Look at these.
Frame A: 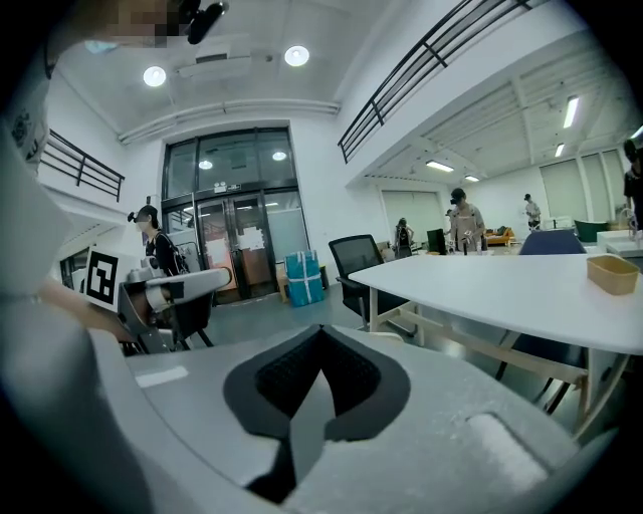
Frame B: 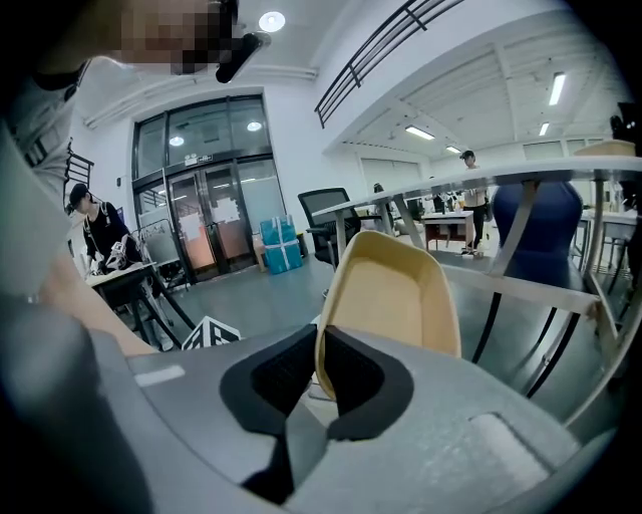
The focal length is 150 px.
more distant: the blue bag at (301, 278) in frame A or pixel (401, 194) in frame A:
pixel (401, 194) in frame A
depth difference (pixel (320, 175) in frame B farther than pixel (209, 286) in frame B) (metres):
1.0
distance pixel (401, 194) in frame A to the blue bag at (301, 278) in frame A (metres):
4.2
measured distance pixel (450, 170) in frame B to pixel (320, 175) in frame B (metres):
5.0
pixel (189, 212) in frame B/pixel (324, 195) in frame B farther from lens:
pixel (189, 212) in frame B
